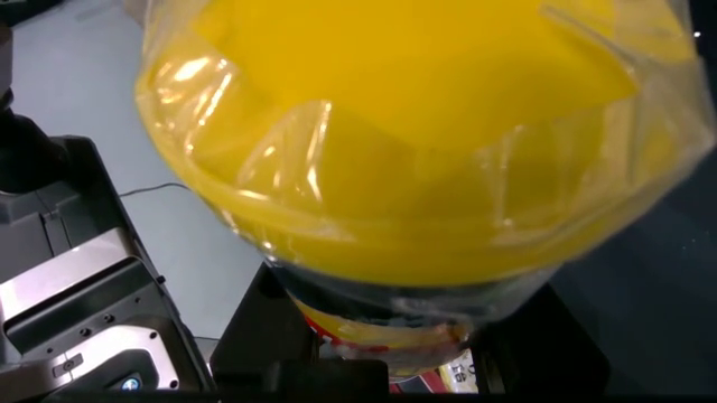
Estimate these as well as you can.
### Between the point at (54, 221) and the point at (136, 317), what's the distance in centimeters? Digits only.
16.4

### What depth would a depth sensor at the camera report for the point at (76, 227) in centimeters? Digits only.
42.5

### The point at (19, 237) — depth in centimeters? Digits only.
41.9

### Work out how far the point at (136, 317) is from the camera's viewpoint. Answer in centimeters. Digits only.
38.6

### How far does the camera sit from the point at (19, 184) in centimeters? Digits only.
43.5

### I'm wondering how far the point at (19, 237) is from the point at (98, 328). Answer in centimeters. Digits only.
15.1

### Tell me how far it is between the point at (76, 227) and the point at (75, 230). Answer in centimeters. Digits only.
0.3

